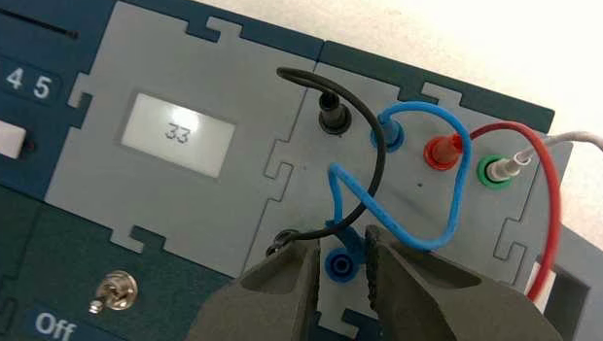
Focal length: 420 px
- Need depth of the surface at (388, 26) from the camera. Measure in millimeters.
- 266mm
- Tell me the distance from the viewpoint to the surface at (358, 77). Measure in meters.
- 0.177m
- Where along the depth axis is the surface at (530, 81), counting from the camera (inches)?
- 9.9in
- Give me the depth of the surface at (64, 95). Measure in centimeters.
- 19.8cm
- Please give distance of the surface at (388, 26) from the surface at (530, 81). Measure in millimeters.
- 95mm
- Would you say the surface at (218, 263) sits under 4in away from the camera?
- no
